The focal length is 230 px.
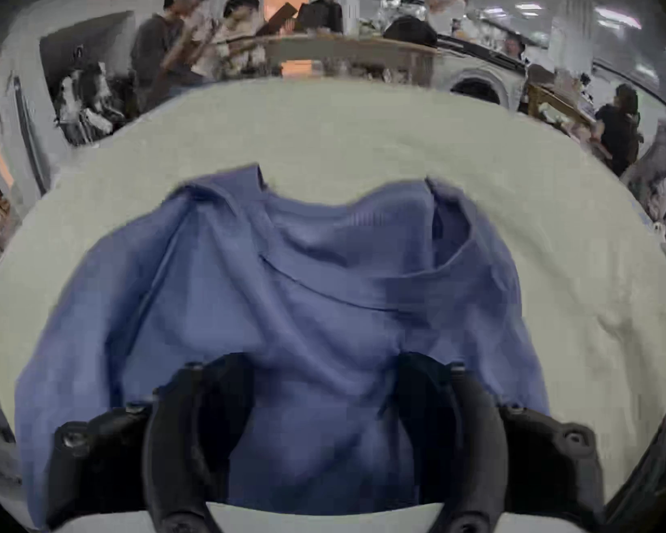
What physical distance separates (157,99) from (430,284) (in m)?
1.407

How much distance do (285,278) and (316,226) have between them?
0.042 m

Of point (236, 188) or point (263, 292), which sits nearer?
point (263, 292)

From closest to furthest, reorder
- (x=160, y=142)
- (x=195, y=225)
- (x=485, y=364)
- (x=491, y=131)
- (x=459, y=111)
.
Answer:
1. (x=485, y=364)
2. (x=195, y=225)
3. (x=160, y=142)
4. (x=491, y=131)
5. (x=459, y=111)

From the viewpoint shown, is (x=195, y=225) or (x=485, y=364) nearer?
(x=485, y=364)

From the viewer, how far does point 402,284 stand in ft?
0.490

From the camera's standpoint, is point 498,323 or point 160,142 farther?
point 160,142

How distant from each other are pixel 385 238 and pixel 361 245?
0.058 ft

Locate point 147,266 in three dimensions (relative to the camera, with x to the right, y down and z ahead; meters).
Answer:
(-0.134, 0.002, 0.132)

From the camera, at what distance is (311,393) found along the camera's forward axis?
12.6cm

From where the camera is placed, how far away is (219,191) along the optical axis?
0.535ft

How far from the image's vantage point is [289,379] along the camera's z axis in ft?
0.423

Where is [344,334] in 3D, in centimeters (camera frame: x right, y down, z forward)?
(0.7, 4.2, 13.7)

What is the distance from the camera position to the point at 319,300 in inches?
5.74

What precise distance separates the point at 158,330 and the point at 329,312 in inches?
4.69

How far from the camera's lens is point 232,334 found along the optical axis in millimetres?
133

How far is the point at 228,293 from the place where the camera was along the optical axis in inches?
5.71

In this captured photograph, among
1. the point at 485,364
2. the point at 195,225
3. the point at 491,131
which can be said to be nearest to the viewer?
the point at 485,364

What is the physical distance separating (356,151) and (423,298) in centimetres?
15.0

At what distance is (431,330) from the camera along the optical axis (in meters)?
0.145

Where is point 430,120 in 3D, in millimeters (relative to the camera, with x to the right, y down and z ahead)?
(161, -232, 301)

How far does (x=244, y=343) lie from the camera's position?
0.131 m

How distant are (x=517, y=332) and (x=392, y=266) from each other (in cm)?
10.6
